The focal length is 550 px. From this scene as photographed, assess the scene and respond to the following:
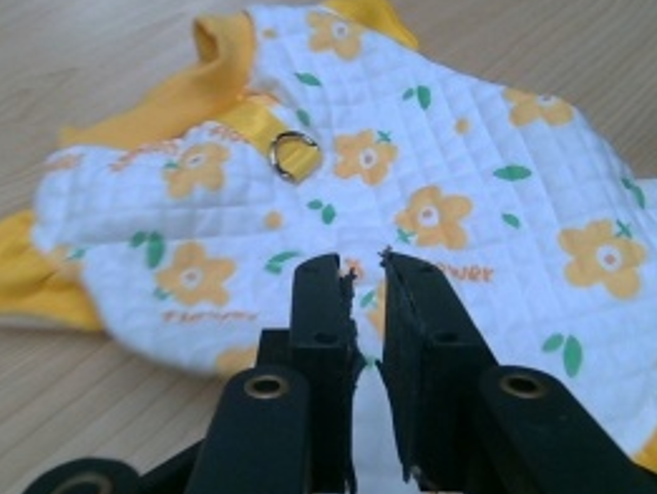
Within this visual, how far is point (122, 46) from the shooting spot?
299 millimetres

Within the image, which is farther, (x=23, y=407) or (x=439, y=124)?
(x=439, y=124)

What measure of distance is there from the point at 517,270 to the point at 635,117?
0.423ft

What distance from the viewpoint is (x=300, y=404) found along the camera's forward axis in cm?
6.7

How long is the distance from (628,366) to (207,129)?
0.595ft

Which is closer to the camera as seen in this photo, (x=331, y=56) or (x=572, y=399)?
(x=572, y=399)

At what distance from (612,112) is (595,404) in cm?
15.9

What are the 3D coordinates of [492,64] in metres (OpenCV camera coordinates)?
(0.085, -0.095, 0.292)

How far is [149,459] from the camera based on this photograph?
17.1 centimetres

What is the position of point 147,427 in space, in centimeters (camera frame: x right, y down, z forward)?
(-6.1, 6.0, 17.8)

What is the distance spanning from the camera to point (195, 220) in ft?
0.681

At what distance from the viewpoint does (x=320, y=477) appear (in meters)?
0.078

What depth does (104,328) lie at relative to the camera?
0.632ft

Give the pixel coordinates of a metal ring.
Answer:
[295,157]

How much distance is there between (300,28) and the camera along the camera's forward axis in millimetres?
267

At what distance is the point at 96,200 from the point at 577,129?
19.1cm

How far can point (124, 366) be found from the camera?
0.190m
